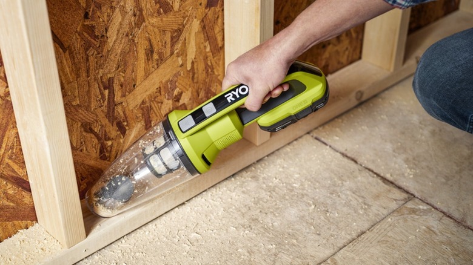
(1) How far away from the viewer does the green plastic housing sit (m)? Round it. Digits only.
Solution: 1.3
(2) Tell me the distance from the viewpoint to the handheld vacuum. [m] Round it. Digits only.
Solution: 1.3
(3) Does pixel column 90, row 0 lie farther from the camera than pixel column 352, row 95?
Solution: no
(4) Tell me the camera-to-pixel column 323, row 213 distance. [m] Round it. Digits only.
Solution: 1.4
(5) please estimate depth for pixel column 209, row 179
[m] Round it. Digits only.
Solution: 1.5
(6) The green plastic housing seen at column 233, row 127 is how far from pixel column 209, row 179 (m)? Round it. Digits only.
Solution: 0.2
